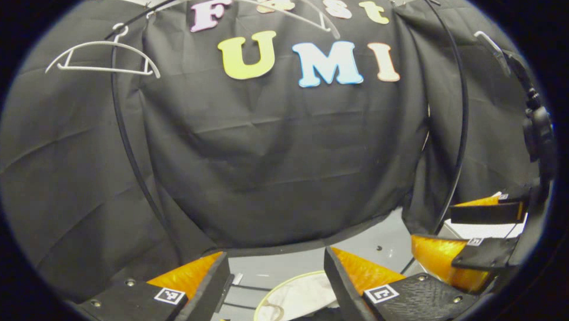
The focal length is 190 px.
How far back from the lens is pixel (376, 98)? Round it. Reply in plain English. Roughly 29 inches.
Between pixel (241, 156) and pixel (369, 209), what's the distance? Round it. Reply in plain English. Roughly 28 inches in a straight line.
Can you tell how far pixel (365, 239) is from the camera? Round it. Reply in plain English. The camera is 37 inches from pixel (365, 239).
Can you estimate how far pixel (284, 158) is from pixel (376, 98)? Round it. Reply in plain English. Close to 20 inches.
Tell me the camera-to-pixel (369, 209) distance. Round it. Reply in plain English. It's 36 inches away.
